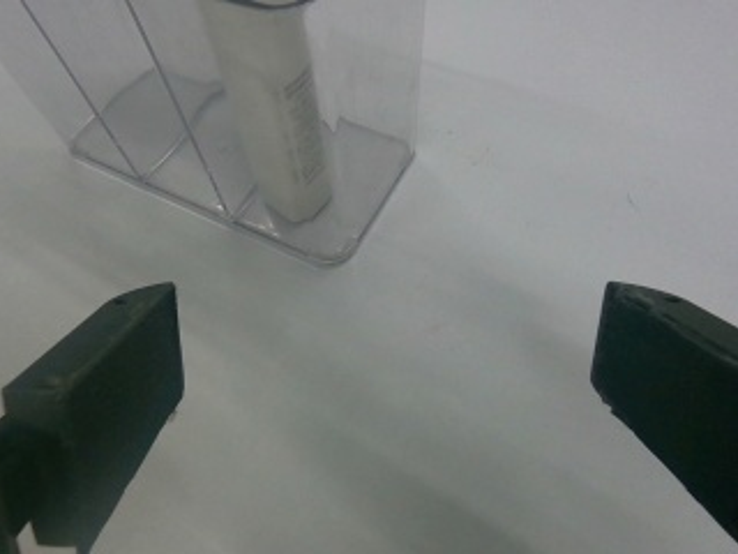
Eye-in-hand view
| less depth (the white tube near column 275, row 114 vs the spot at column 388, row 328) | The white tube near column 275, row 114. |
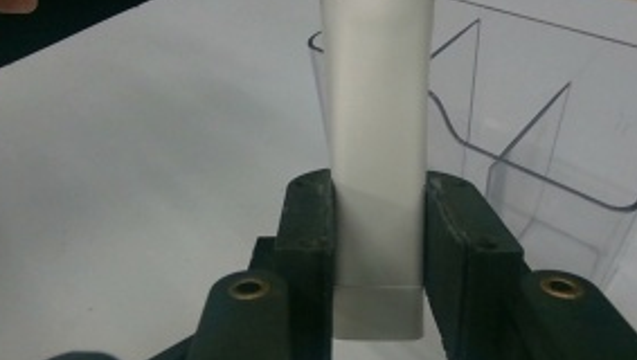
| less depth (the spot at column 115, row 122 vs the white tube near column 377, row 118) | The white tube near column 377, row 118. |
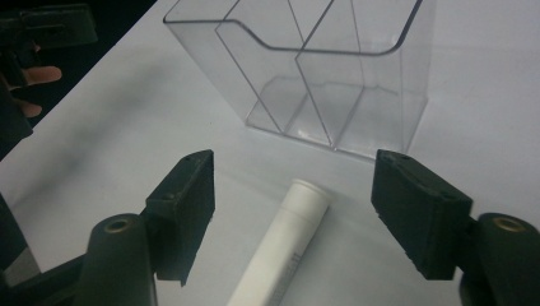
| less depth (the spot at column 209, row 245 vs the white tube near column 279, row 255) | The white tube near column 279, row 255. |
